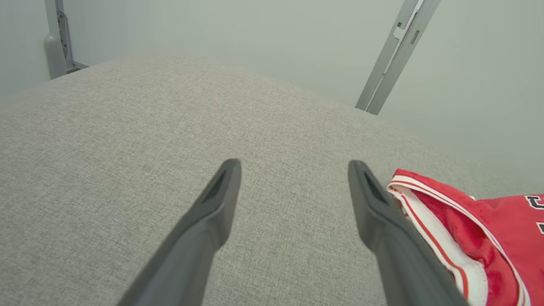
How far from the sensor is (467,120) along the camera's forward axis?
743 mm

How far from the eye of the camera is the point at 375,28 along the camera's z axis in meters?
0.69

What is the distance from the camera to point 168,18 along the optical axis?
0.81 metres

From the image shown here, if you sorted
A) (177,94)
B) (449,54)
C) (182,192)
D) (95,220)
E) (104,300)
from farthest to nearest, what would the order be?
(449,54) > (177,94) > (182,192) > (95,220) > (104,300)

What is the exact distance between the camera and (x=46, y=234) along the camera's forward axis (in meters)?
0.18

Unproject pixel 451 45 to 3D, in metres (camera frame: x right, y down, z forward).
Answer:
(0.467, -0.279, 0.659)

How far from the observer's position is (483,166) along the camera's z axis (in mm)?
410

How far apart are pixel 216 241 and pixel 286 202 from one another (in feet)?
0.55

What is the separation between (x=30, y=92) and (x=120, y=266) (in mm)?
260

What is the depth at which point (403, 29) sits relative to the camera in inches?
26.48

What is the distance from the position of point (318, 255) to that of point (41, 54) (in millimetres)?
845

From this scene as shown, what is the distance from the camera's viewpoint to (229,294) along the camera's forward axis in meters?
0.18

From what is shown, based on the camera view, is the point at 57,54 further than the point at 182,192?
Yes

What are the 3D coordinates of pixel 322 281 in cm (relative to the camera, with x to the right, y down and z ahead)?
(3.9, 9.7, 19.9)

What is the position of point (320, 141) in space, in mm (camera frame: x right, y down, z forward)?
(62, -15, 337)

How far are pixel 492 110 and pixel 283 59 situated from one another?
614mm

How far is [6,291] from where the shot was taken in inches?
6.22

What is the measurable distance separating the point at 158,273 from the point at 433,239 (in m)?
0.24

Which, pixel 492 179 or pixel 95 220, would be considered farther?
pixel 492 179

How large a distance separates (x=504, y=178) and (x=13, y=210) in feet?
1.93

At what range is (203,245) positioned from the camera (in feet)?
0.24

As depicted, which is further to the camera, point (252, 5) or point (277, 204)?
point (252, 5)

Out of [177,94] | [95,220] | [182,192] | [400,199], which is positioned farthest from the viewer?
[177,94]
